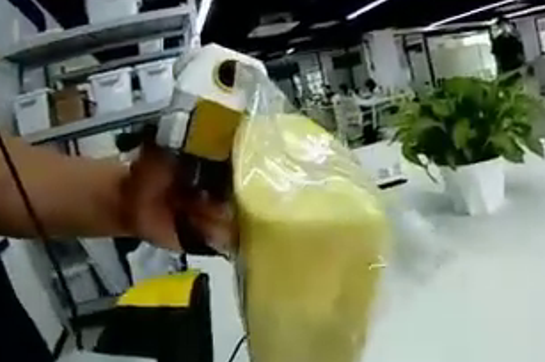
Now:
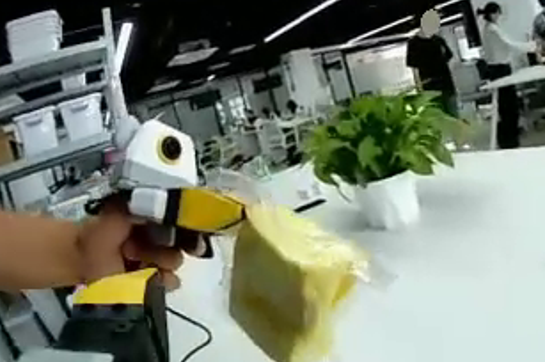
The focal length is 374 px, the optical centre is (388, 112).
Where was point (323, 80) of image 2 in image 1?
[404, 62]
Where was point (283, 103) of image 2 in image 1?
[361, 82]
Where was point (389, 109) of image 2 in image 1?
[486, 92]
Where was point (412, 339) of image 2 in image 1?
[490, 330]
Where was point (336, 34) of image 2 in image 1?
[419, 16]
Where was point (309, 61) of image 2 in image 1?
[391, 41]
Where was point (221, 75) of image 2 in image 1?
[300, 49]
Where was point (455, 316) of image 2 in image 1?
[535, 311]
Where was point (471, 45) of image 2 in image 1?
out of view
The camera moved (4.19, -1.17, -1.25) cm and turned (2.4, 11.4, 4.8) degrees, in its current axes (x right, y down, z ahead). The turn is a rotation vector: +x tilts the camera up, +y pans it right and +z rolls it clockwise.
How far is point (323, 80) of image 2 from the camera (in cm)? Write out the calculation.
In image 1: (404, 62)
Lens distortion: small
Without the rotation = (404, 62) rotated by (-2.4, -11.4, -4.8) degrees = (326, 79)
Disparity in x = 326 - 323 = 3 px, too small to triangulate
Estimated depth ≈ 589.6 cm
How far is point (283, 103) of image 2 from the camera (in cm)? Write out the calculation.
In image 1: (361, 82)
Lens distortion: small
Without the rotation = (361, 82) rotated by (-2.4, -11.4, -4.8) degrees = (282, 103)
Disparity in x = 282 - 283 = -1 px, too small to triangulate
Estimated depth ≈ 596.0 cm
